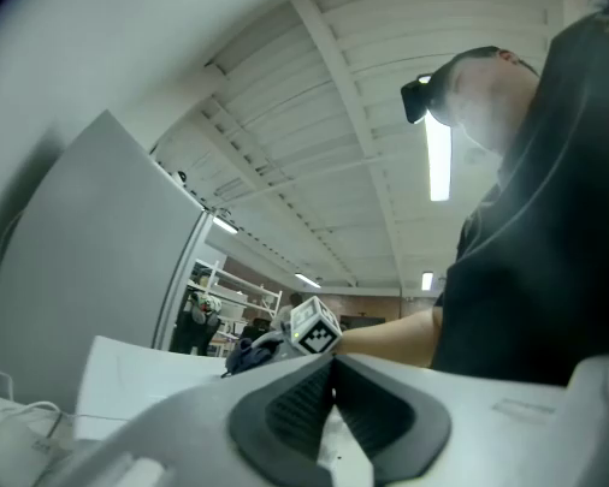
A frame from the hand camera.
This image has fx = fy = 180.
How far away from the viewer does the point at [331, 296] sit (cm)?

424 cm

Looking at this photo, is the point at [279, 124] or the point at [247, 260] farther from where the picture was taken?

the point at [247, 260]

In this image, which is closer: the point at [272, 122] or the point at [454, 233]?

the point at [272, 122]

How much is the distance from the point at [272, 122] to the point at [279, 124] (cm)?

8 cm

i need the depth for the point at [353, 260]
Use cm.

390 cm

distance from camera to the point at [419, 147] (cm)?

151 cm

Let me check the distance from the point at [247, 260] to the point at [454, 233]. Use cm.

410 cm

